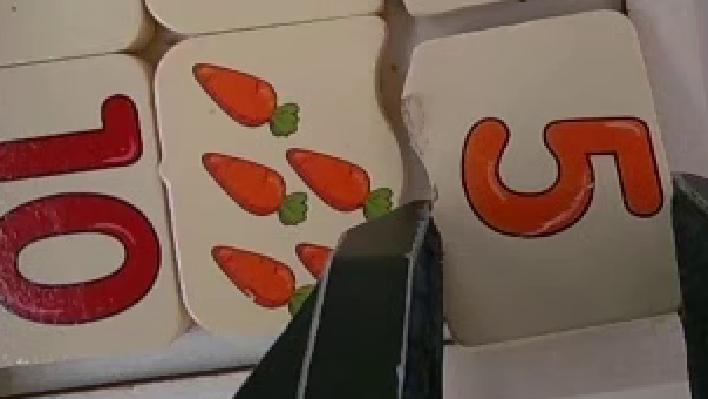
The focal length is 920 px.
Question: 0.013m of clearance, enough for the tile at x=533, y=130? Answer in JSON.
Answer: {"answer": false}

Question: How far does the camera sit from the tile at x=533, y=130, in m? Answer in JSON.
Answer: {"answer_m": 0.102}

